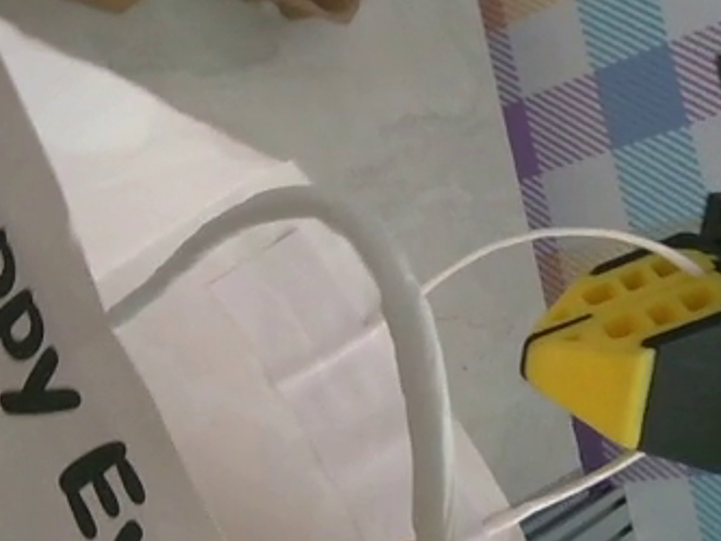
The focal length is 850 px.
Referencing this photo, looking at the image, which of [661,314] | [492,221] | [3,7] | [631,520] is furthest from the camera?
[631,520]

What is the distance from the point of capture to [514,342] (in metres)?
0.803

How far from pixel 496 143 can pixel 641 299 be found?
62.9cm

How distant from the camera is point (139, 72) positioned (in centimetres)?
54.9

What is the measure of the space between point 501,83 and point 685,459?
2.541 ft

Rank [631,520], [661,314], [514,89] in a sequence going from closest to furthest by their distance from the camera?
[661,314] < [631,520] < [514,89]

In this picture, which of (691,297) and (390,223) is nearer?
(691,297)

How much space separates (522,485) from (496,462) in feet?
0.147

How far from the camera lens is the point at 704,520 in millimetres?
842

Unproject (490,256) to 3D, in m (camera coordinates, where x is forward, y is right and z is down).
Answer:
(0.802, 0.124, -0.013)

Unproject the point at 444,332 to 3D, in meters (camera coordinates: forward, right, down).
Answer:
(0.724, 0.073, 0.053)

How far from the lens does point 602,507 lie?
858 mm

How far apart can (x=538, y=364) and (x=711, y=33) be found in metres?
0.686

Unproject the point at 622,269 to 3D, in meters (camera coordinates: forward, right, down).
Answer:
(0.265, 0.084, 0.000)

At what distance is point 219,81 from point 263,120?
42mm

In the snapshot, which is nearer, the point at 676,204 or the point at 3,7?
the point at 3,7

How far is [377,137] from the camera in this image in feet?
2.345

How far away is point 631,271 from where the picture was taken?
0.263 metres

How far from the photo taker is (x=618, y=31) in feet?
2.868

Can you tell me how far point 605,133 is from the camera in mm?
891

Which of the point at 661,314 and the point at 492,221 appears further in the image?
the point at 492,221

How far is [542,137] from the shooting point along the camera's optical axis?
3.080 feet

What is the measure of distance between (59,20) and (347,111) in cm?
24.3
